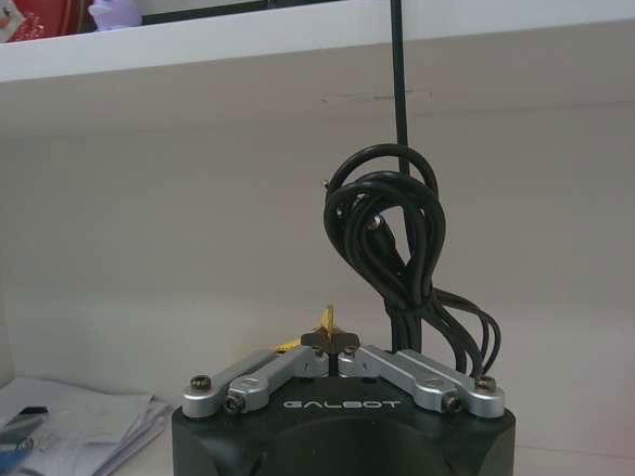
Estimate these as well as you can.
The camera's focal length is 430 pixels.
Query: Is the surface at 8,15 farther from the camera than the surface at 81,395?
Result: No
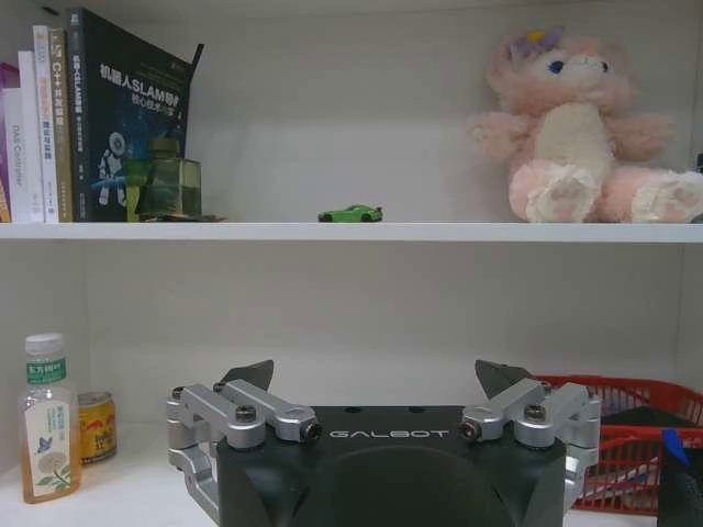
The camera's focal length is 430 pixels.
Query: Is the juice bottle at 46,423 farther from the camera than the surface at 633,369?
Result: No
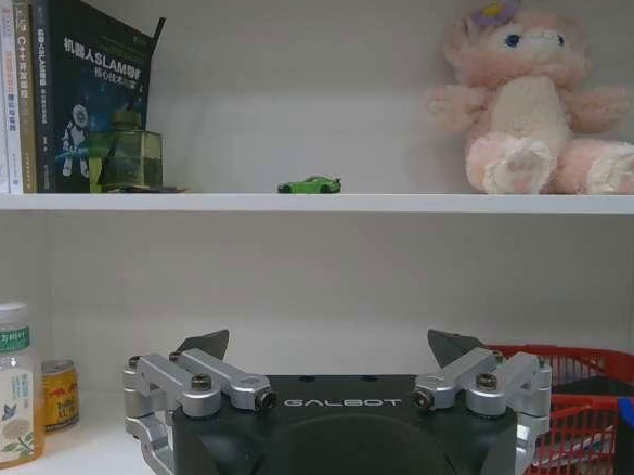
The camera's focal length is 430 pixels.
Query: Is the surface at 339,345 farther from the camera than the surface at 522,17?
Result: Yes
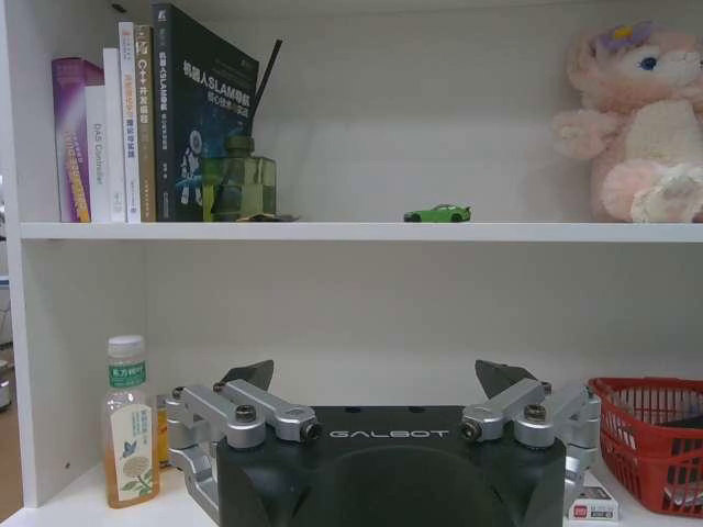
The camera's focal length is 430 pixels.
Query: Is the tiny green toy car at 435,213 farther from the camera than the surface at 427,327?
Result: No
